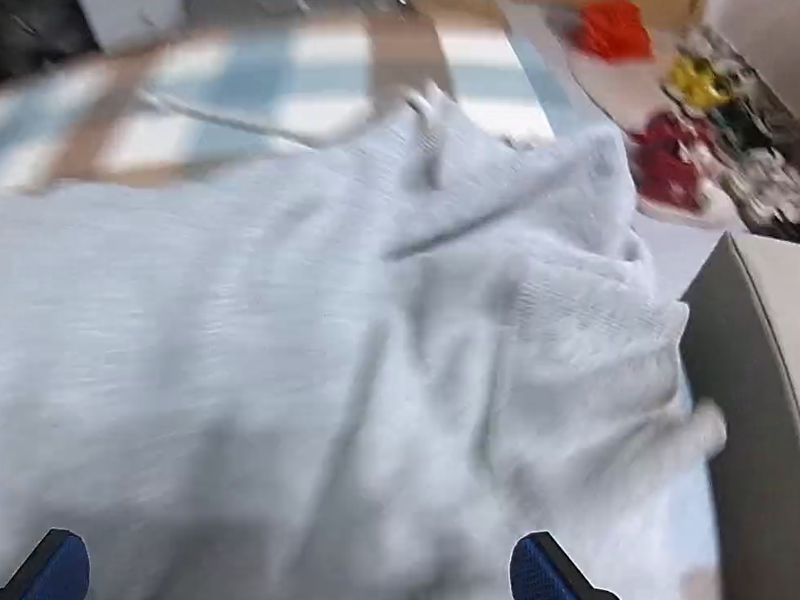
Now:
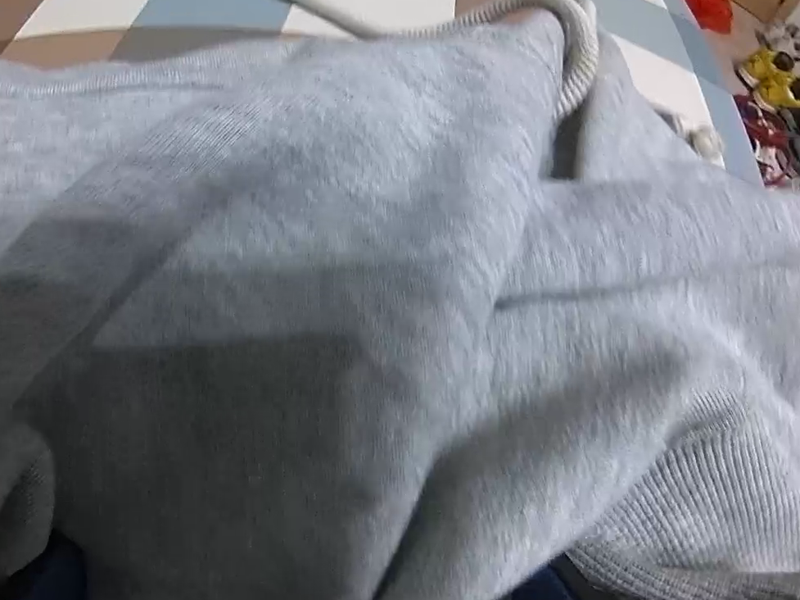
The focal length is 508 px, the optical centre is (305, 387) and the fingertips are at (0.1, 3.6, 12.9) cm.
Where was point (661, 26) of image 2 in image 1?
[518, 82]
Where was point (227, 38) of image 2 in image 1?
[231, 156]
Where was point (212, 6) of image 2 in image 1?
[217, 139]
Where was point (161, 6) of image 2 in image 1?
[188, 143]
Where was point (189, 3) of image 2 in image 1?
[205, 140]
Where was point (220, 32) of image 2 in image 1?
[229, 155]
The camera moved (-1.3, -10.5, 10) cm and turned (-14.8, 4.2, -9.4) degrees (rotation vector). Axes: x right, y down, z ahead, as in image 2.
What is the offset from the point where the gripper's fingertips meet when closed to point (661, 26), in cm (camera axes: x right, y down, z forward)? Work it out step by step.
In image 1: (518, 82)
Lens distortion: too large to triangulate
Estimated depth ~ 14.9 cm
Right of the camera ~ 16.9 cm
Down from the camera ~ -17.2 cm
Offset = (right, down, depth) - fingertips = (16.9, -17.2, 14.9) - (0.1, 3.6, 12.9) = (16.8, -20.8, 2.0) cm
Between the fingers? no
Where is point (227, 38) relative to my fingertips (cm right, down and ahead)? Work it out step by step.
In image 1: (231, 156)
Lens distortion: too large to triangulate
Estimated depth ~ 14.9 cm
Right of the camera ~ -2.8 cm
Down from the camera ~ -12.5 cm
Offset = (right, down, depth) - fingertips = (-2.8, -12.5, 14.9) - (0.1, 3.6, 12.9) = (-2.9, -16.1, 2.0) cm
Between the fingers? no
